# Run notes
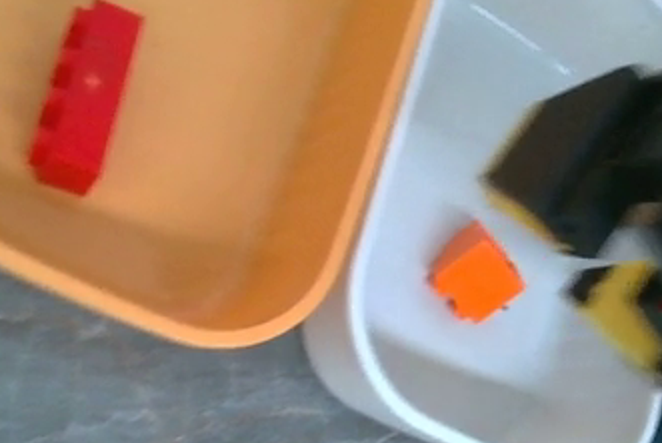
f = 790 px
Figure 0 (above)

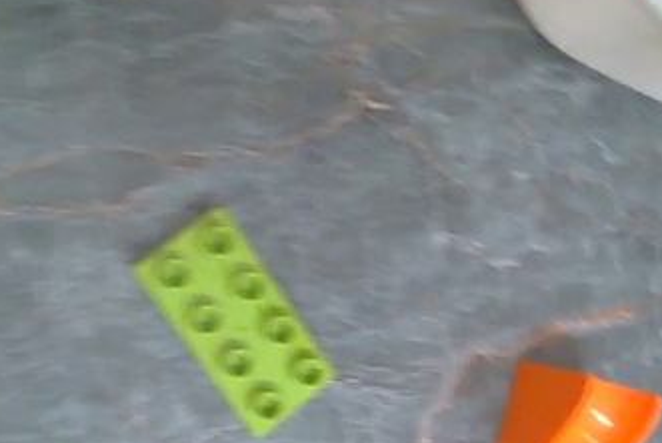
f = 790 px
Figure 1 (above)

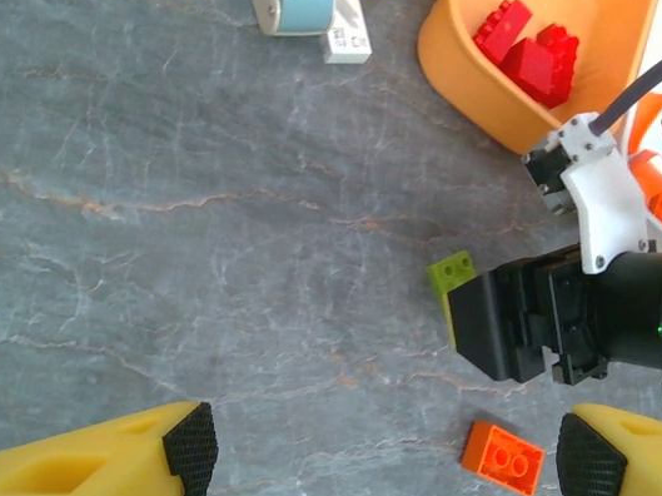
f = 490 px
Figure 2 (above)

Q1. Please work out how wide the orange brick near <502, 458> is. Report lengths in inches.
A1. I'd say 1.3 inches.

